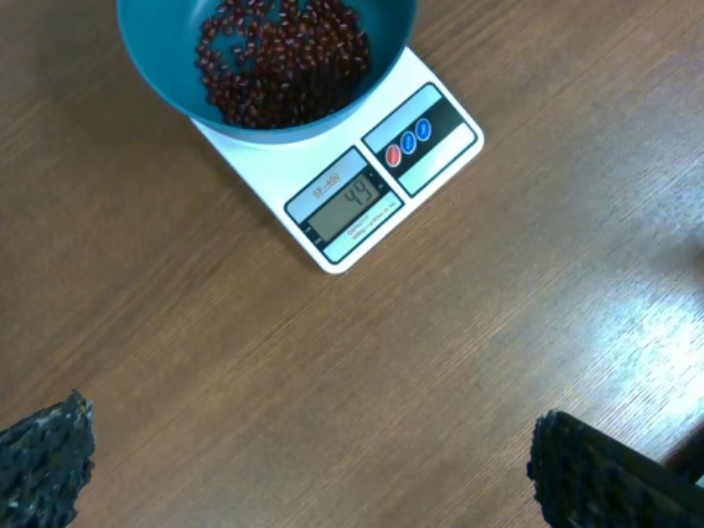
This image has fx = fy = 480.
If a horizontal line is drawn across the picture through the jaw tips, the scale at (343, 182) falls above it.
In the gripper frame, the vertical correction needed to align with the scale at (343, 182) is 0.9 inches down.
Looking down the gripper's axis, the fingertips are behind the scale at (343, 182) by 10.1 inches.
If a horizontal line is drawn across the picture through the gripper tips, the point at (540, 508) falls below it.
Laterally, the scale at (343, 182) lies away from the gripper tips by 0.6 inches right.
